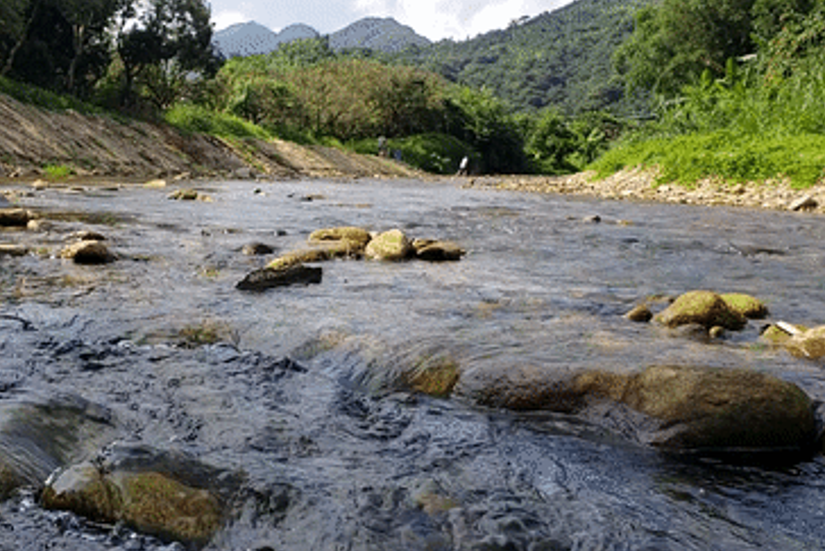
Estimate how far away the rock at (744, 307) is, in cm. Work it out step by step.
Endpoints: (720, 294), (767, 315)
Physical span ≈ 35.3 cm
Apparent span = √((767 − 720)² + (315 − 294)²) = 51 px
Focal length ≈ 850 px
Depth = focal length × physical span ÷ apparent span = 850 × 35.3 ÷ 51 = 588.3 cm
